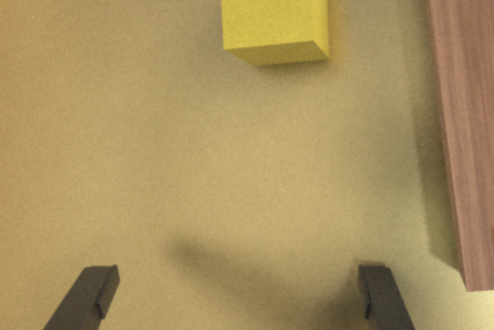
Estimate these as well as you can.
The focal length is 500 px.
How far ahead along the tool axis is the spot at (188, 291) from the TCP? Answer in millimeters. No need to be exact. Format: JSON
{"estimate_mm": 10}
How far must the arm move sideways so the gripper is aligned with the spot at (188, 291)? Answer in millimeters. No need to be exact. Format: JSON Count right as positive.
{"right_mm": -17}
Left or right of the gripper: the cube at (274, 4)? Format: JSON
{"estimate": "right"}
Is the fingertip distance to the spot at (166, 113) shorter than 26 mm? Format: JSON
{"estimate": false}
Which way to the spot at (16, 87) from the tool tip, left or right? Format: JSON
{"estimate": "left"}
